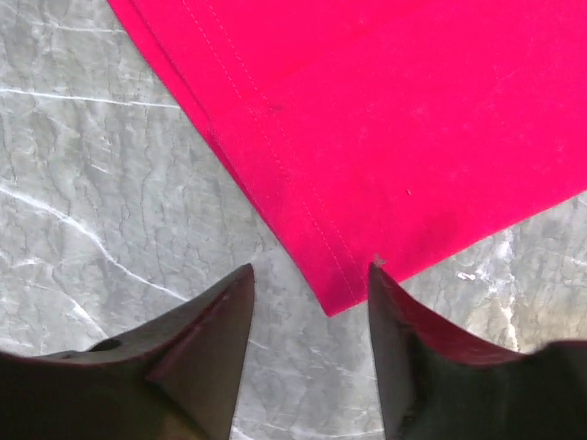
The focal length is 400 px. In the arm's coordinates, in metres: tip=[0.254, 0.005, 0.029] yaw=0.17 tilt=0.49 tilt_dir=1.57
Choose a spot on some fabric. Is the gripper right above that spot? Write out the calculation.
Fabric: pixel (393, 123)
Where the gripper would land: (306, 255)
Error right in the picture ≈ 0.032 m
Error up in the picture ≈ 0.053 m
Picture right, in the arm's axes = (cos(yaw), sin(yaw)) = (cos(0.17), sin(0.17)) = (0.986, 0.169)
Picture up, in the arm's axes = (-sin(yaw), cos(yaw)) = (-0.169, 0.986)
Move = error right × picture right + error up × picture up = 0.032 × (0.986, 0.169) + 0.053 × (-0.169, 0.986) = (0.023, 0.058) m
Goal = tip + move = (0.254, 0.005) + (0.023, 0.058) = (0.277, 0.063) m
Distance to move = √(0.023² + 0.058²) = 0.062 m
Lined up (within 0.02 m)? 0.062 ≥ 0.02, so no
